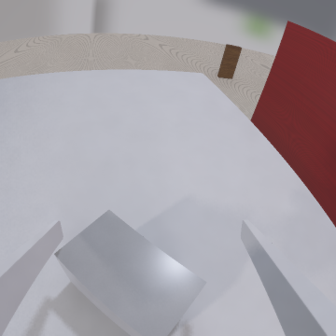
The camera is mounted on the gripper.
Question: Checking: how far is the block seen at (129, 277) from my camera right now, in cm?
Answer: About 12.7 cm.

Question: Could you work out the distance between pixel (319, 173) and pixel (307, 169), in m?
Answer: About 0.043 m.

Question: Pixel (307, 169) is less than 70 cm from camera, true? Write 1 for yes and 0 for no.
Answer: 1

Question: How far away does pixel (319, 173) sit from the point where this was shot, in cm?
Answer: About 50.5 cm.

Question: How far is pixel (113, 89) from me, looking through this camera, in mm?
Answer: About 419 mm.

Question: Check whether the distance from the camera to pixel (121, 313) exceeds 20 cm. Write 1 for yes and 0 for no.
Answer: 0

